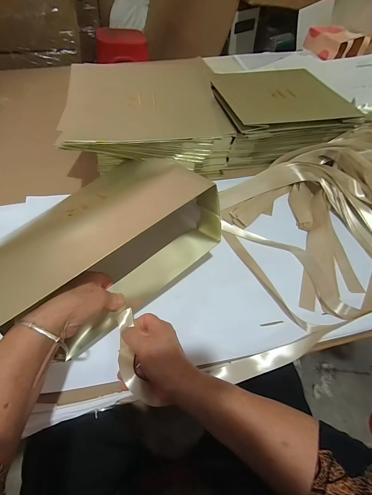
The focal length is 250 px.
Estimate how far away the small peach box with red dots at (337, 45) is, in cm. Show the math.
Opposite edges: (303, 44), (369, 43)
Physical size ~ 29.6 cm
Size in the image = sqrt((369 - 303)**2 + (44 - 43)**2) = 66 px
Distance = focal length * physical size / size in the image = 250 * 29.6 / 66 = 112.1 cm
